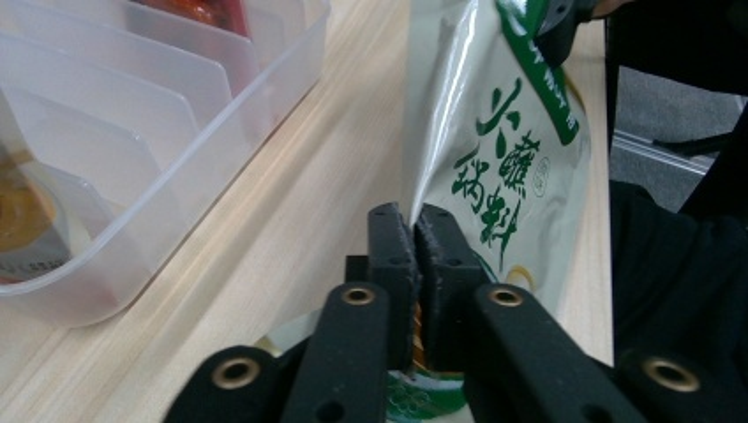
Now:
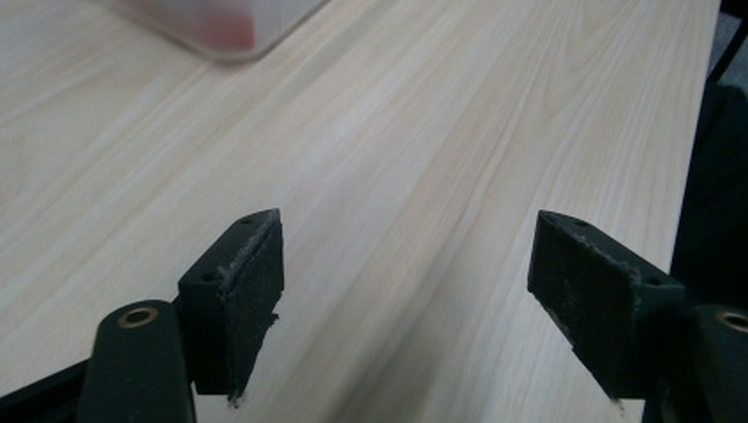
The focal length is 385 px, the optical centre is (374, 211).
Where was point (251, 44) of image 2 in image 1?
[115, 302]
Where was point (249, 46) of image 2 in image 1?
[113, 304]
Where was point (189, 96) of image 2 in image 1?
[38, 382]
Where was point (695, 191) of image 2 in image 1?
[625, 311]
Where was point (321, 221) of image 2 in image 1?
out of view
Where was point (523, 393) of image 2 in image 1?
out of view
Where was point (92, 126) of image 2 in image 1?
out of view
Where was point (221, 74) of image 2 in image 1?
[82, 339]
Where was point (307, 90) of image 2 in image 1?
[189, 340]
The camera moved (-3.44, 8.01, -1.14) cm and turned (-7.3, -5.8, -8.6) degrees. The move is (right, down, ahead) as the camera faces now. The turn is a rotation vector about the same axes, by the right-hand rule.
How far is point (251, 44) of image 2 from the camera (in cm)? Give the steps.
Match in image 1: (115, 302)
Lens distortion: small
With the camera's turn undone = (115, 302) rotated by (7.3, 5.8, 8.6) degrees = (165, 214)
Disparity in y = 214 − 44 = 170 px
Pixels from centre = 214 − 211 = 3 px
Depth = (focal length × move down − pixels from centre × move ahead) ÷ disparity = (385 × 8.01 − 3 × (-1.14)) ÷ 170 = (3083.85 − (-3.42)) ÷ 170 = 3087.27 ÷ 170 = 18.2 cm
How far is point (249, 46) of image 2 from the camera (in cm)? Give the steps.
Match in image 1: (113, 304)
Lens distortion: small
With the camera's turn undone = (113, 304) rotated by (7.3, 5.8, 8.6) degrees = (163, 216)
Disparity in y = 216 − 46 = 170 px
Pixels from centre = 216 − 211 = 5 px
Depth = (focal length × move down − pixels from centre × move ahead) ÷ disparity = (385 × 8.01 − 5 × (-1.14)) ÷ 170 = (3083.85 − (-5.7)) ÷ 170 = 3089.55 ÷ 170 = 18.2 cm
